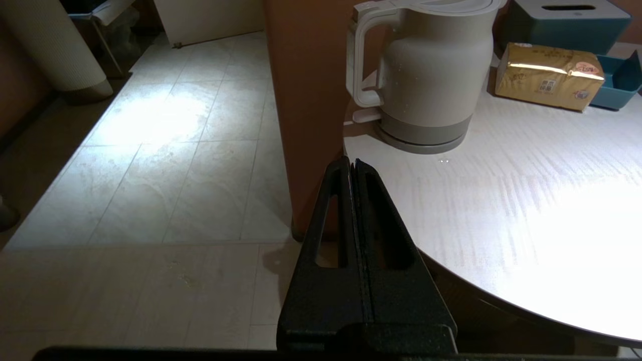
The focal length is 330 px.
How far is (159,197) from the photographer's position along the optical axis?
1310 mm

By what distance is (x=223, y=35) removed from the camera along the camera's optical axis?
2.213 m

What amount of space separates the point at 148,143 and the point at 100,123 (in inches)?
13.76

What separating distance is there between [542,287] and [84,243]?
1398 millimetres

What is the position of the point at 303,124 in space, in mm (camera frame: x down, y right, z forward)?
(-148, -49, 819)

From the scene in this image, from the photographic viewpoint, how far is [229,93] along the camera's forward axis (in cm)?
177.5

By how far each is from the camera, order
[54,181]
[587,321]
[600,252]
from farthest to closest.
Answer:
[54,181] > [600,252] > [587,321]

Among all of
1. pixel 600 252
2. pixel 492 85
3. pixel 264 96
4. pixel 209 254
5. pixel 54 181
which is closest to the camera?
pixel 600 252

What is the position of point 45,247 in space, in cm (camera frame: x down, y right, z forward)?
(23.6, -101.6, 118.7)

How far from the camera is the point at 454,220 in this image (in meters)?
0.378

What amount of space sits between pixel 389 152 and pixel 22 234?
4.826 feet

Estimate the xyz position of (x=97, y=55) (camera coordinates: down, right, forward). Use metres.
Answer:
(-0.749, -1.323, 1.902)

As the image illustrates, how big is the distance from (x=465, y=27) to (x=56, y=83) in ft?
6.548

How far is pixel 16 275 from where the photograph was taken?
1123mm

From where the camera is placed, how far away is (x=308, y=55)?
0.691m

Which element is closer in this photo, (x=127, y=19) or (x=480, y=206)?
(x=480, y=206)

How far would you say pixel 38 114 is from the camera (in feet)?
5.573

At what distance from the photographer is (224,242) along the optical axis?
1.172m

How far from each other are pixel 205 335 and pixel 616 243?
39.00 inches

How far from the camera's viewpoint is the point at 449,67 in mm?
371

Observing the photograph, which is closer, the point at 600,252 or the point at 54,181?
the point at 600,252

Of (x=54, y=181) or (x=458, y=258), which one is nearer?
(x=458, y=258)

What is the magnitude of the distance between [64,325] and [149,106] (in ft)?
3.648
